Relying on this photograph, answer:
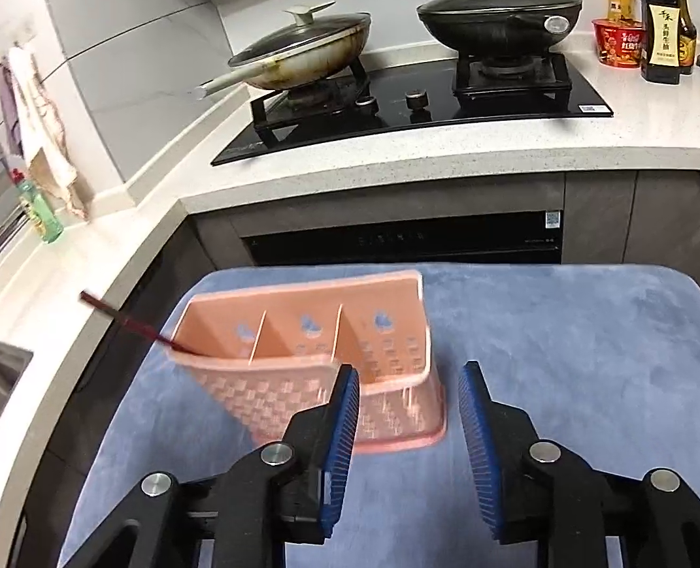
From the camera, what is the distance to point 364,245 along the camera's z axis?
0.724 m

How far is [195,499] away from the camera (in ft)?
0.239

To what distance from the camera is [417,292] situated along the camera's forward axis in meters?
0.265

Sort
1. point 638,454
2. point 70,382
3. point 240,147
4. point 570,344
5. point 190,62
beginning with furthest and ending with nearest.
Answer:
point 190,62
point 240,147
point 70,382
point 570,344
point 638,454

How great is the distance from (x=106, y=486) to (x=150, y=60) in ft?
2.831

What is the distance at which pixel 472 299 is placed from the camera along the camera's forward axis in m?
0.419

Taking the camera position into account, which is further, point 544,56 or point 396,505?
point 544,56

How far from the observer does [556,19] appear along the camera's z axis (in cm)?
33.9

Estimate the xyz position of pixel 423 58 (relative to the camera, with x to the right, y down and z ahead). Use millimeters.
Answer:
(177, -593, 932)

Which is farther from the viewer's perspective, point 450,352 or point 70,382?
point 70,382

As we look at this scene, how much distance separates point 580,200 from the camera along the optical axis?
544 millimetres

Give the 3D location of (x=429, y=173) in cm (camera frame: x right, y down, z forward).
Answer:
(11.4, -16.2, 56.8)

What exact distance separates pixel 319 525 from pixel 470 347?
336mm

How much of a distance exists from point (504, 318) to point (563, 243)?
321 mm

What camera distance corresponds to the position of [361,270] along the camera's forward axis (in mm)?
496

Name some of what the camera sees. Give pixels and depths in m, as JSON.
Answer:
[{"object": "pink utensil caddy", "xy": [314, 362], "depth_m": 0.238}, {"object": "blue mat", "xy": [589, 362], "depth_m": 0.323}, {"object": "black gas hob", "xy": [419, 107], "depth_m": 0.647}]

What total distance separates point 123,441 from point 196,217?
47.1 centimetres

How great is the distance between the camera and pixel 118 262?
61.1 cm
